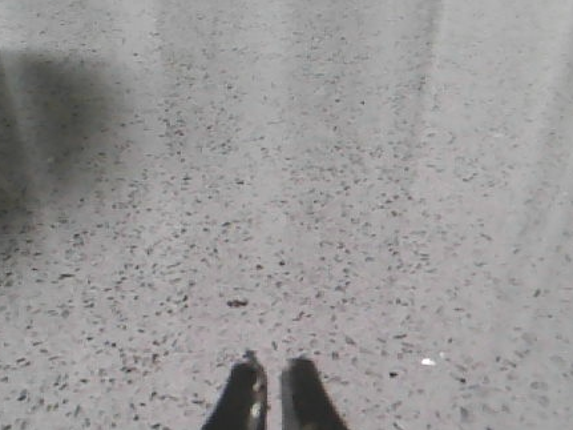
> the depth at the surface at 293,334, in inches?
7.0 in.
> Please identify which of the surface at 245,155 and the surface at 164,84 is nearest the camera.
The surface at 245,155.
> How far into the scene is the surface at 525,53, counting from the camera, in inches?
13.5 in.
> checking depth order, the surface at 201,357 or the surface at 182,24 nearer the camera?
The surface at 201,357.
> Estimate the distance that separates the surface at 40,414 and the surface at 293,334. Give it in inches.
2.6 in.
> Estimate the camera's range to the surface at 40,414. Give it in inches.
6.1 in.
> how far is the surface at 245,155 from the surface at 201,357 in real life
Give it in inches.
4.2 in.
